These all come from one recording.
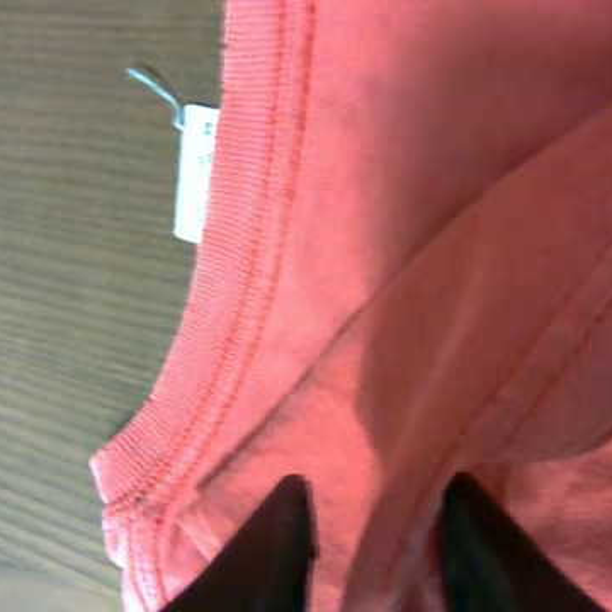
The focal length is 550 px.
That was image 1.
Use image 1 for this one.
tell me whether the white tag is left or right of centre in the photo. Left.
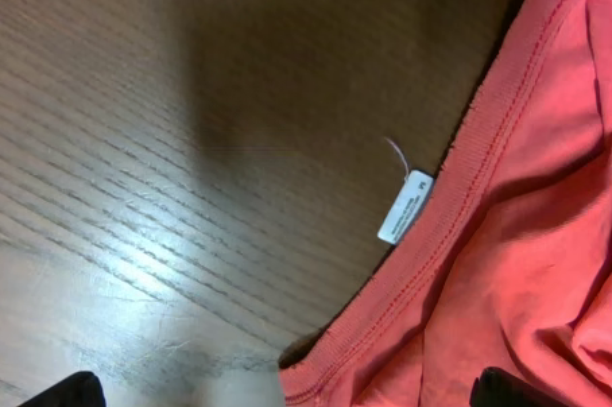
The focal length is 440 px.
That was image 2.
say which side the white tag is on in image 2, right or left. Right.
